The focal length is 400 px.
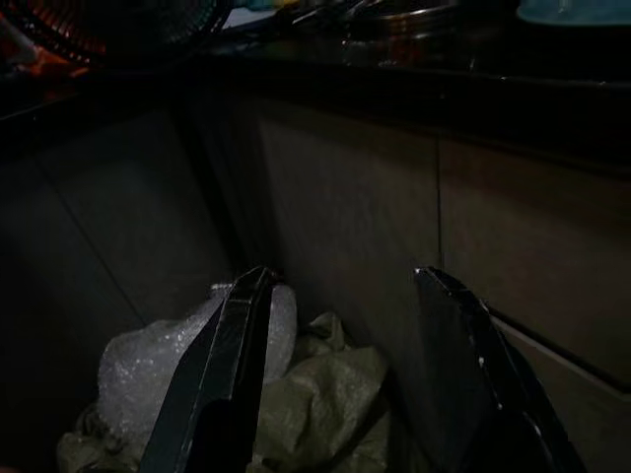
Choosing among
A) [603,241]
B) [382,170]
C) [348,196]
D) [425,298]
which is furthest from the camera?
[348,196]

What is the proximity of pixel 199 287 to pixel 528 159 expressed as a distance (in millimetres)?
698

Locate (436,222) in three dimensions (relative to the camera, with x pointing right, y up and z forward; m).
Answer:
(0.115, 0.011, 0.390)

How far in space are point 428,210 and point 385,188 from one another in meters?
0.061

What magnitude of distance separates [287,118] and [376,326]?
1.101 feet

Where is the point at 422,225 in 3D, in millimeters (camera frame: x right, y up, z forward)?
(106, 8, 409)

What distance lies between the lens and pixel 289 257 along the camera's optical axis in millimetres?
803

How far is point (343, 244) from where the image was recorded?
0.578m

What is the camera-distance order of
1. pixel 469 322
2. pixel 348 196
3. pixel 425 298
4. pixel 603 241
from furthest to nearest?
pixel 348 196, pixel 603 241, pixel 425 298, pixel 469 322

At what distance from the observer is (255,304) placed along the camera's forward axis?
0.085 m

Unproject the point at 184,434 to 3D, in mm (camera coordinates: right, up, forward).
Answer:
(-20, -31, 61)

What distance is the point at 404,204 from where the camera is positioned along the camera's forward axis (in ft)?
1.373

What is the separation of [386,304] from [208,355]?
1.643ft

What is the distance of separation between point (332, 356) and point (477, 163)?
411 millimetres

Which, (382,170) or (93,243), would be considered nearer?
(382,170)

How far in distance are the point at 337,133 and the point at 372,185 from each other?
0.236ft

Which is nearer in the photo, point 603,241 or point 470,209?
point 603,241

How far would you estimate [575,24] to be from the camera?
0.786ft

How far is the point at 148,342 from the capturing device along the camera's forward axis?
665mm

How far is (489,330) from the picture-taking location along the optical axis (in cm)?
7.8

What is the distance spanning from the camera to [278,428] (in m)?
0.513

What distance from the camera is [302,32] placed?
600 millimetres

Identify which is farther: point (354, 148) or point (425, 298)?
point (354, 148)
